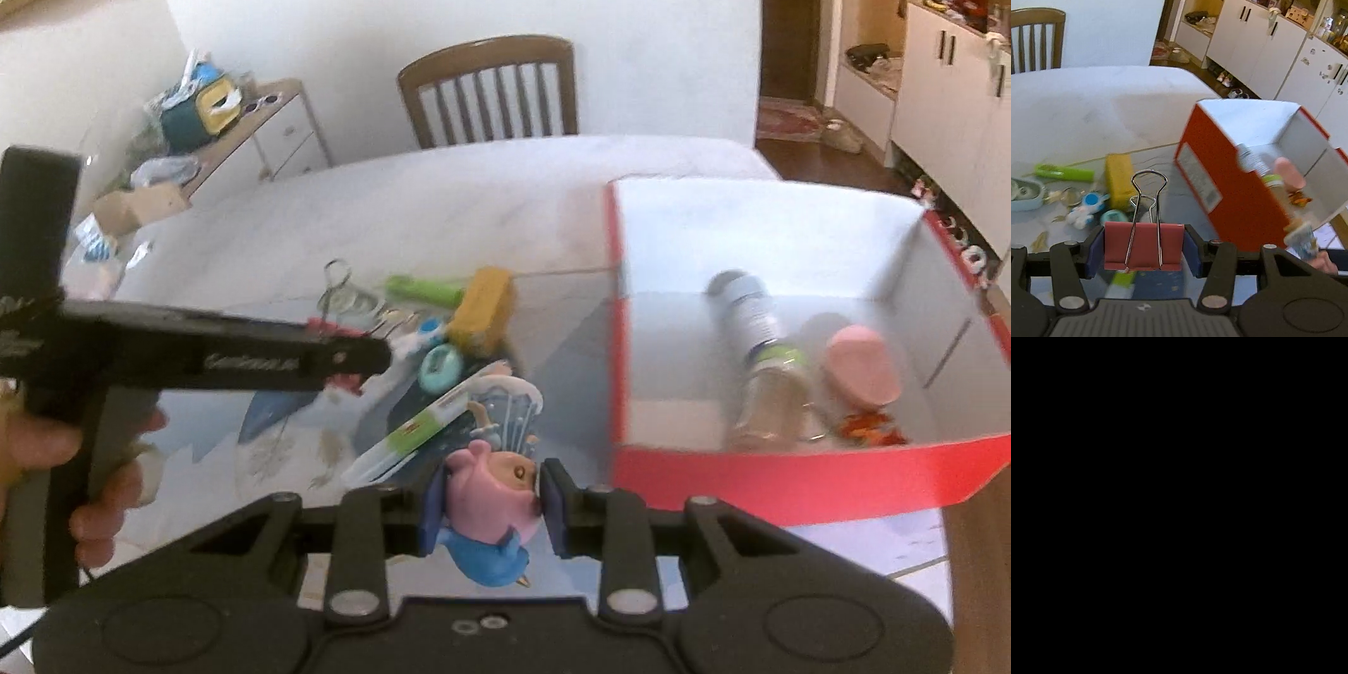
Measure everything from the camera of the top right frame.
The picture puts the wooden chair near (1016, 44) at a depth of 0.808 metres.
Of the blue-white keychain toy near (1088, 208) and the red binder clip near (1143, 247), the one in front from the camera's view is the red binder clip.
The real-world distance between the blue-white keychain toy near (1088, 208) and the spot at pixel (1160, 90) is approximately 0.349 metres.
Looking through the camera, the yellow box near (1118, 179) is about 0.284 metres away.
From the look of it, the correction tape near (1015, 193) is 0.239 metres from the camera.
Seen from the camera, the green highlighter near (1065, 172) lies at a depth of 0.285 metres.
